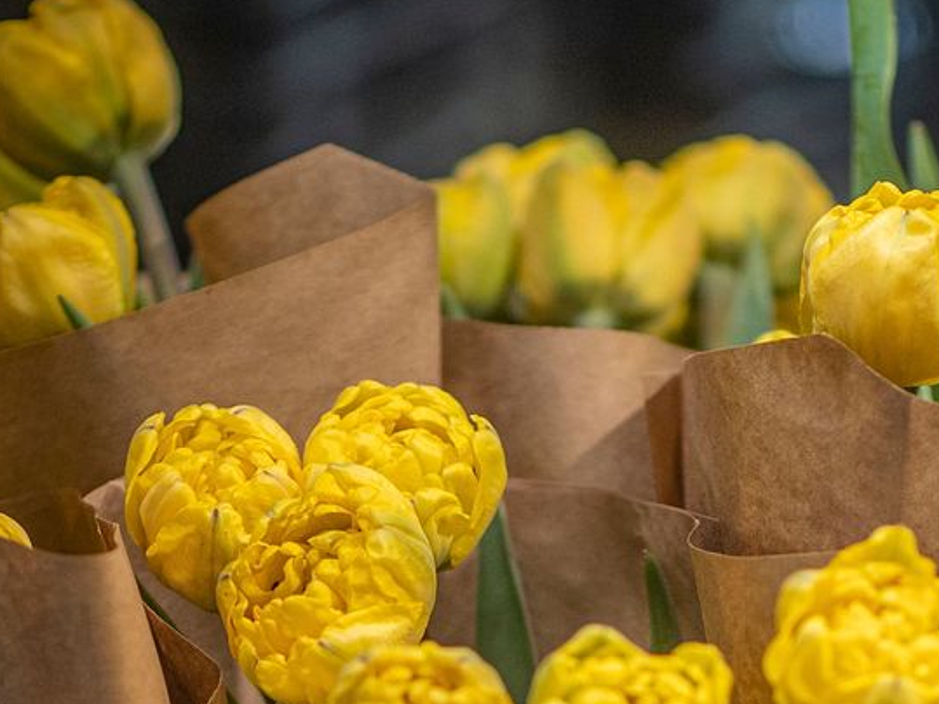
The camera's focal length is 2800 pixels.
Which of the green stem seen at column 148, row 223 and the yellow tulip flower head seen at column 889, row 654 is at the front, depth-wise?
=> yellow tulip flower head
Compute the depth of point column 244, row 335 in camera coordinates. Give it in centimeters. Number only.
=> 83.1
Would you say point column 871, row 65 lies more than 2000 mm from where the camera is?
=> No
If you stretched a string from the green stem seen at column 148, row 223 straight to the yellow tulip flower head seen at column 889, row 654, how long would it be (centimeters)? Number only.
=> 47.1
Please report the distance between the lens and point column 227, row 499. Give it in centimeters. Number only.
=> 71.7
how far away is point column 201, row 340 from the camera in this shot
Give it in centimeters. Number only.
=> 82.8
